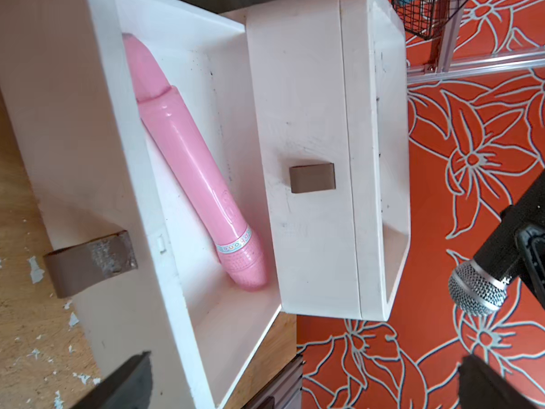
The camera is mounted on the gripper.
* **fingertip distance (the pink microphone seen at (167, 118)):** 0.189 meters.
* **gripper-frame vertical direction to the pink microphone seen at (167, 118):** Up.
